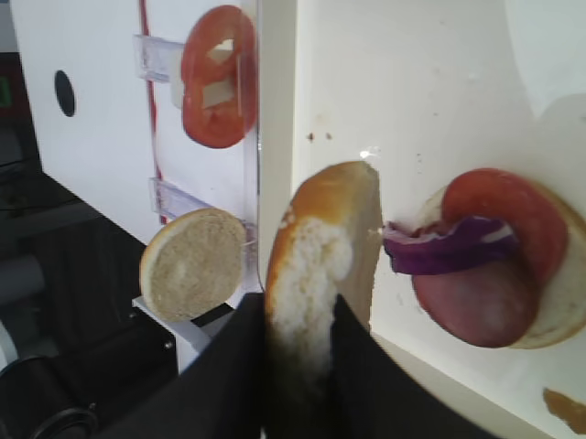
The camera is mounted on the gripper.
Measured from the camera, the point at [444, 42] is 22 centimetres away.
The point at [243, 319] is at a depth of 10 centimetres.
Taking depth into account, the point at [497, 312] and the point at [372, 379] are 15 centimetres apart.
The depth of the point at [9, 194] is 270 centimetres.
